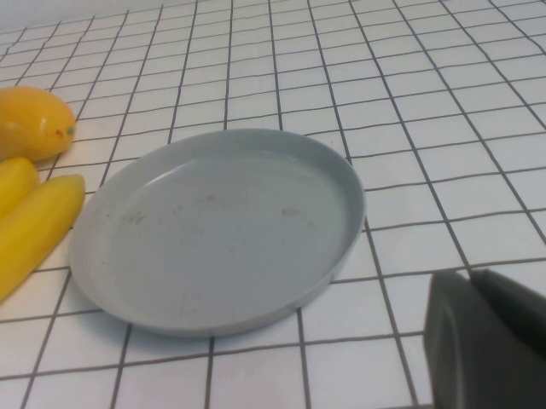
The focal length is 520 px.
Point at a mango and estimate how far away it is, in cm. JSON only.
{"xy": [30, 123], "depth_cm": 41.6}
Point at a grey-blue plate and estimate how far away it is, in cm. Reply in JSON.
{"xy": [223, 231], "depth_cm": 35.3}
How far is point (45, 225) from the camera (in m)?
0.342
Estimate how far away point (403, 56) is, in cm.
52.7
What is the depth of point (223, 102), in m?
0.500
